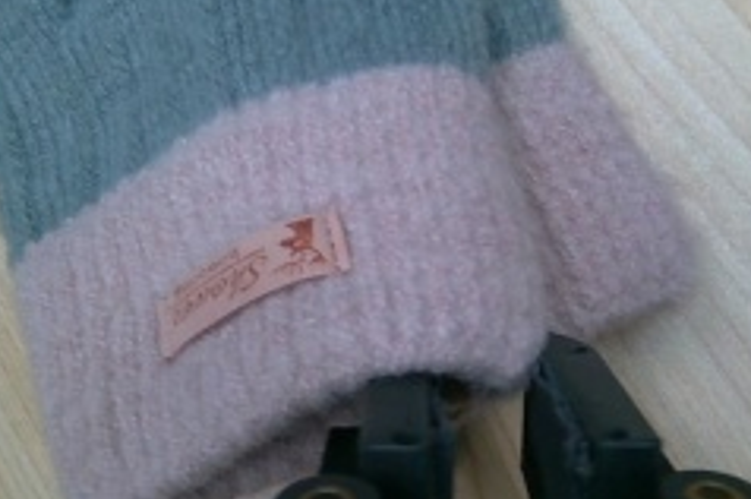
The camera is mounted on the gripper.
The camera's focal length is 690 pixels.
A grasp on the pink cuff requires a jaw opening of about seven centimetres.
